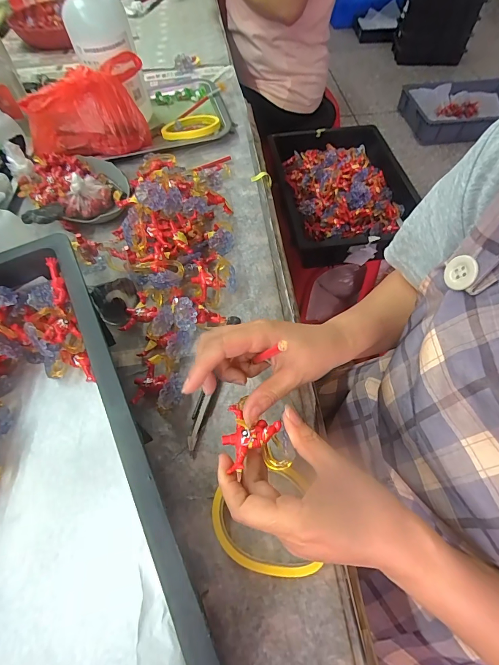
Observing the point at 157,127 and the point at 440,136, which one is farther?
the point at 440,136

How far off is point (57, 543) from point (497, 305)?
1.232 ft

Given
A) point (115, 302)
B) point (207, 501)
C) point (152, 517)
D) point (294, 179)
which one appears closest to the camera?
point (152, 517)

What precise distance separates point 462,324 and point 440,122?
1.914 m

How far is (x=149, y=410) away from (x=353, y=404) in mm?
248

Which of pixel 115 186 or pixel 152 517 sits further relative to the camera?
pixel 115 186

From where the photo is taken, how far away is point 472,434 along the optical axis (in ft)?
0.746

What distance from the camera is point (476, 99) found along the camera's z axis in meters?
1.717

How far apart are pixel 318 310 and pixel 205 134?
0.641m

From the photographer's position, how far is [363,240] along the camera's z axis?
2.360ft

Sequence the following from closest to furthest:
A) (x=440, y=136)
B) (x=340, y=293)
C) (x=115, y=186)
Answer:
(x=115, y=186)
(x=340, y=293)
(x=440, y=136)

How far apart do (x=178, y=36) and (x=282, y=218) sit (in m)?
0.497

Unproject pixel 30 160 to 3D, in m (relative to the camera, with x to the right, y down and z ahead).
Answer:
(-0.329, -0.258, 0.510)

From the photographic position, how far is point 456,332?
0.762ft

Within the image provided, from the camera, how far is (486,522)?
0.725 feet

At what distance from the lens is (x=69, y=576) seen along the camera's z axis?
0.267 m

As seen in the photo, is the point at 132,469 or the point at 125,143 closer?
the point at 132,469

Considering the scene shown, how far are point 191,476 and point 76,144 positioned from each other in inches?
21.34

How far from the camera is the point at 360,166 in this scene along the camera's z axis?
2.508 ft

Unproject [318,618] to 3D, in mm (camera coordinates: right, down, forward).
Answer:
(52, 218, 258)

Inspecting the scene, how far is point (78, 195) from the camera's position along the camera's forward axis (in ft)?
1.571

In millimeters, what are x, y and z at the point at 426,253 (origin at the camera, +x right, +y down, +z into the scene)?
(164, -73, 314)

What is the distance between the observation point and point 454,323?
9.25 inches
